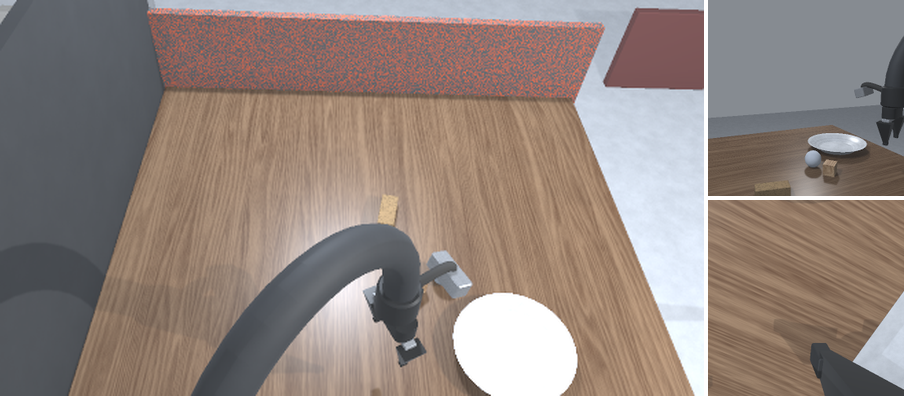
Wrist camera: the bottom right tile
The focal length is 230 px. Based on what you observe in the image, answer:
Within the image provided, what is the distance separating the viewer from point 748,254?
178mm

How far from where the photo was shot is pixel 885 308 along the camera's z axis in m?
0.226

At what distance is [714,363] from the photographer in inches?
8.21

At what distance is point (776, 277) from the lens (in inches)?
7.53

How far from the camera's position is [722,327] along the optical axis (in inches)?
7.74

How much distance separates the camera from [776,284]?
0.194 metres

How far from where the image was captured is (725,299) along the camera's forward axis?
7.40 inches

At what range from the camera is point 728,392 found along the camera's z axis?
0.224 metres

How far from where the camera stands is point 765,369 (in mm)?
224

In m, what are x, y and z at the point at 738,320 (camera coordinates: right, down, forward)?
(-0.059, 0.020, 0.198)
